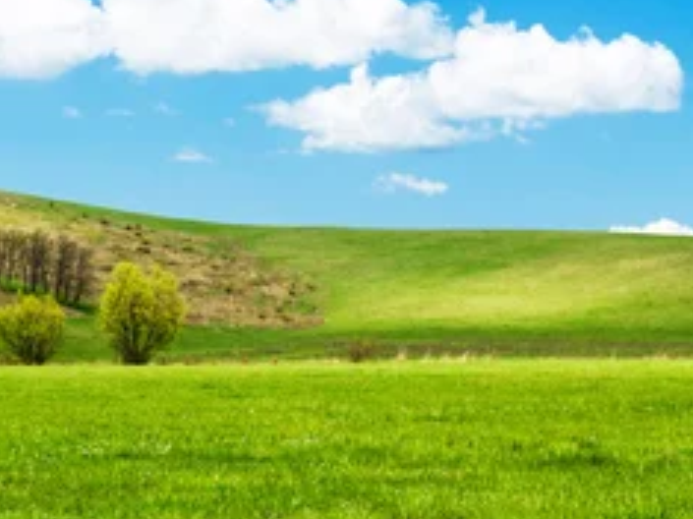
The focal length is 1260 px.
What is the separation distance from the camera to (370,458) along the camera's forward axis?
2040 centimetres

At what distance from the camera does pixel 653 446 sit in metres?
22.3

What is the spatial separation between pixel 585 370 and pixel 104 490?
36323 millimetres

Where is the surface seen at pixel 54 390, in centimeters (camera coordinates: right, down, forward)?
(-960, 436, 4065)

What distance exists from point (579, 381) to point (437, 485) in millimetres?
25231

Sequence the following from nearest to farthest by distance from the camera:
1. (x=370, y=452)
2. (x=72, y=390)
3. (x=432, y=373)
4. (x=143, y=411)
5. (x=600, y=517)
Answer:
(x=600, y=517), (x=370, y=452), (x=143, y=411), (x=72, y=390), (x=432, y=373)

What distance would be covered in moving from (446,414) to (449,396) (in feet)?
20.5

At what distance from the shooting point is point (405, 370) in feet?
172

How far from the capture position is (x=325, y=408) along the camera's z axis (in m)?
31.4

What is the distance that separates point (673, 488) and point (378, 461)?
15.5 ft

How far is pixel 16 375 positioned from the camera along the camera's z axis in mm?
51764

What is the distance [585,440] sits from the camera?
2300 cm

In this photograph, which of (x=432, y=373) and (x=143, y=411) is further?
(x=432, y=373)

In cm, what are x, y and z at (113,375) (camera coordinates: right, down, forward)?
(-952, 481, 5085)

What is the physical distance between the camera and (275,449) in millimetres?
21403

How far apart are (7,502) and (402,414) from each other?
14990mm

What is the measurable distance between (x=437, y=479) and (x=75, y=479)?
5.08 meters

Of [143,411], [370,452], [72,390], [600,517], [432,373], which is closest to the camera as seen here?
[600,517]

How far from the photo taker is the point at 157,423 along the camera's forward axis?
27.4 metres

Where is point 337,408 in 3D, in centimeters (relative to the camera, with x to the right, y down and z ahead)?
(-25, 366, 3112)

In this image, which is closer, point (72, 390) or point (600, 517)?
point (600, 517)

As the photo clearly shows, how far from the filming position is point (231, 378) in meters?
46.2
